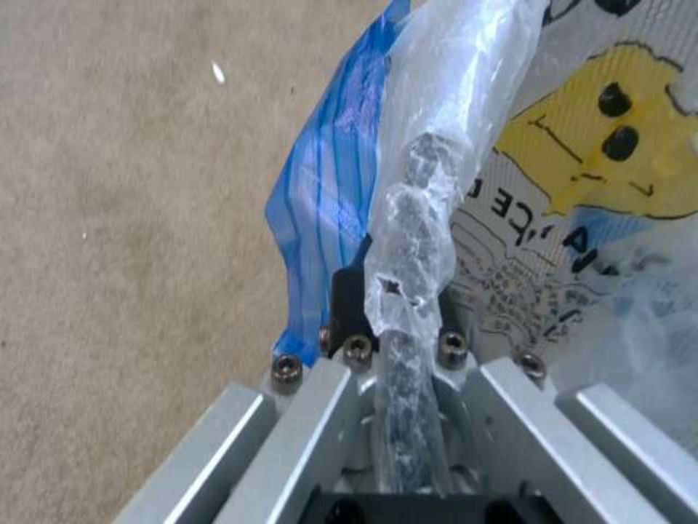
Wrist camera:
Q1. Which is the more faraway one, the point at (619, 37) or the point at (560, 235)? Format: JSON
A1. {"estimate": "point at (560, 235)"}

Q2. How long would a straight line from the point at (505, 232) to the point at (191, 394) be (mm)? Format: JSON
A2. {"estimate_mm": 326}

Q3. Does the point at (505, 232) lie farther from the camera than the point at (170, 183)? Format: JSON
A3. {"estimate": false}

